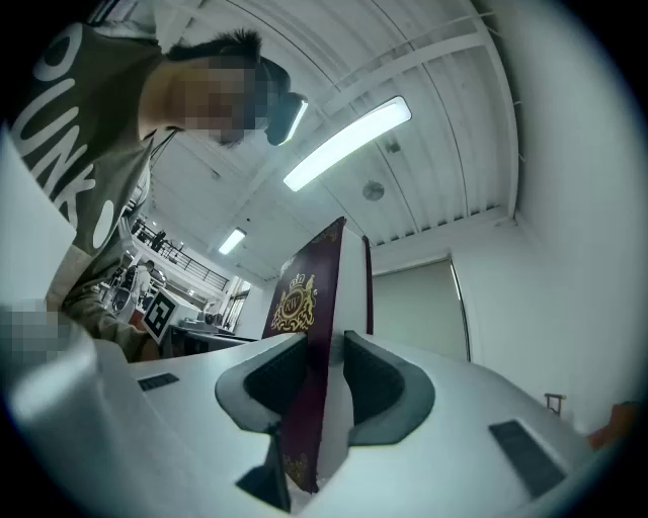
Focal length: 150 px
How far from the camera would you say the point at (246,220) is? (in metres)
Around 2.46 m

How far away does the point at (399,260) sit from the point where this was shot? (in metres)
Around 2.13 m

Tell which is farther away: the point at (411,282) or the point at (316,156).
The point at (411,282)

Tell me whether the point at (422,142) is closer to the camera than the point at (216,245).
Yes

Roughly how far is the point at (216,245) from the point at (405,303) in the actual scene? (in metres)
Around 3.98 m

For this image, determine the depth of the point at (405,303). (in metres)
Around 1.96 m

